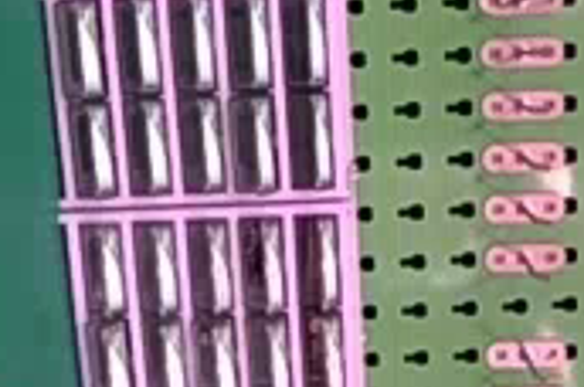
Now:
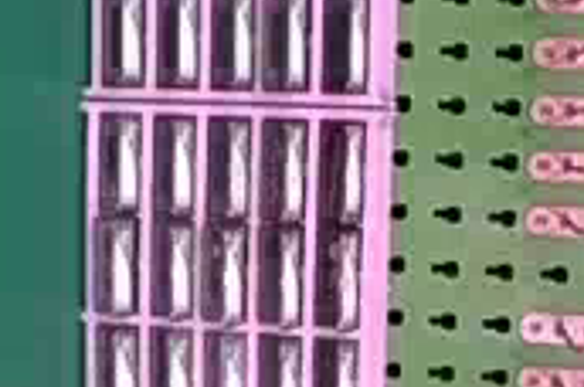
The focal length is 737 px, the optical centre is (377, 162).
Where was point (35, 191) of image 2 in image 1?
[29, 317]
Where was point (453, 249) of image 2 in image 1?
[421, 293]
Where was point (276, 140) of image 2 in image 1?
[253, 238]
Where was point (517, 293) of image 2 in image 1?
[482, 326]
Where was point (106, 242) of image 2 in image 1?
[99, 343]
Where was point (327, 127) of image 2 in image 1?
[300, 220]
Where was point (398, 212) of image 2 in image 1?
[367, 264]
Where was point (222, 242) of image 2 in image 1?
[211, 336]
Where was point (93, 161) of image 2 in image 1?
[77, 269]
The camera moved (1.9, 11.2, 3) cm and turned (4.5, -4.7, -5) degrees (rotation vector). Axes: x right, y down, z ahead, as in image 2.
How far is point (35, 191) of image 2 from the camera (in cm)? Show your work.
In image 1: (29, 317)
Lens distortion: small
Corrected for the turn = (29, 317) rotated by (-4.5, 4.7, 5) degrees = (81, 344)
Disparity in y = 344 − 191 = 153 px
Pixels from centre = 344 − 162 = 182 px
Depth = (focal length × move down − pixels from centre × move ahead) ÷ disparity = (737 × 11.2 − 182 × 3) ÷ 153 = (8254.4 − 546) ÷ 153 = 7708.4 ÷ 153 = 50.4 cm
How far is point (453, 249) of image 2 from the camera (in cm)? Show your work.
In image 1: (421, 293)
Lens distortion: small
Corrected for the turn = (421, 293) rotated by (-4.5, 4.7, 5) degrees = (469, 361)
Disparity in y = 361 − 249 = 112 px
Pixels from centre = 361 − 162 = 199 px
Depth = (focal length × move down − pixels from centre × move ahead) ÷ disparity = (737 × 11.2 − 199 × 3) ÷ 112 = (8254.4 − 597) ÷ 112 = 7657.4 ÷ 112 = 68.4 cm
